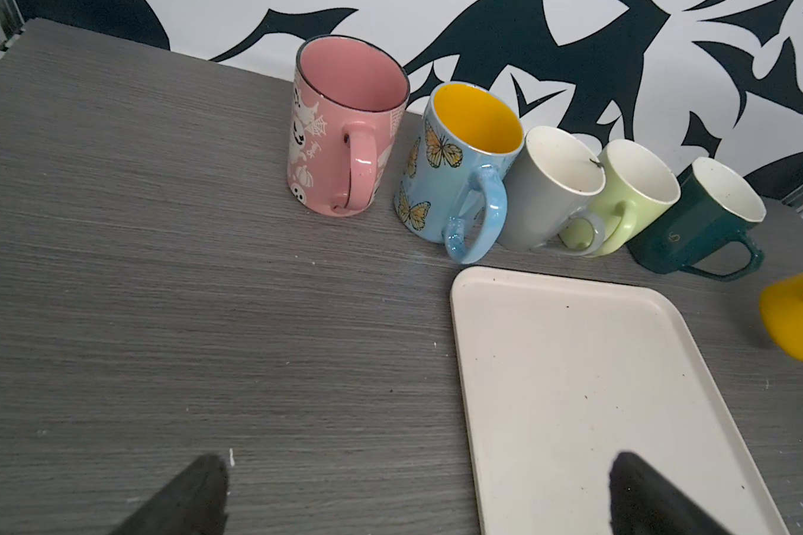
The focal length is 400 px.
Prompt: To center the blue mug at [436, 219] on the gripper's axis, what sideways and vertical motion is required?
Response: Right: 2.4 centimetres, then down: 4.6 centimetres

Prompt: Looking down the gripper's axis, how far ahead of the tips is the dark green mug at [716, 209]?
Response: About 30.2 centimetres

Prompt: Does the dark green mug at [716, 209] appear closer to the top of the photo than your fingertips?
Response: Yes

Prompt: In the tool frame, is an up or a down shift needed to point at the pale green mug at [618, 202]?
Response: Down

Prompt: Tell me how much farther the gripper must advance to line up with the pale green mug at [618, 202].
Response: About 29.4 centimetres

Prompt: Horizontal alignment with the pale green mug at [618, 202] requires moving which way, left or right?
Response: Right

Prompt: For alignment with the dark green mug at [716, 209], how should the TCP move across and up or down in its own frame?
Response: Right: 29.9 centimetres, then down: 5.1 centimetres

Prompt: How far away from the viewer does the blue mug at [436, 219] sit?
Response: About 35.4 centimetres

